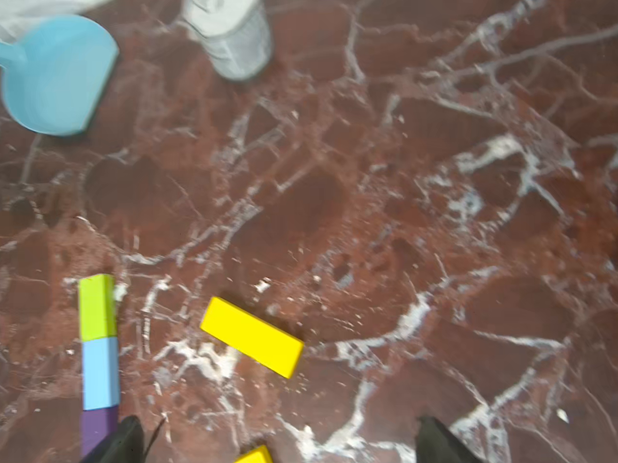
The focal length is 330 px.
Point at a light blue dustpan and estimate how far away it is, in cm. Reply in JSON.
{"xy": [57, 66], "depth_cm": 42.7}
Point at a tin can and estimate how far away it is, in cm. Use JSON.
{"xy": [224, 9], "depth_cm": 30.7}
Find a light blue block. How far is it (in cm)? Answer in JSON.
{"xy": [99, 352], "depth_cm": 32.0}
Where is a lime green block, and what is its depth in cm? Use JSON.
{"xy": [95, 287], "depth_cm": 33.5}
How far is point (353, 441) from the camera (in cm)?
26.5
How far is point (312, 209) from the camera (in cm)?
31.1
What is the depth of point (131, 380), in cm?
32.2
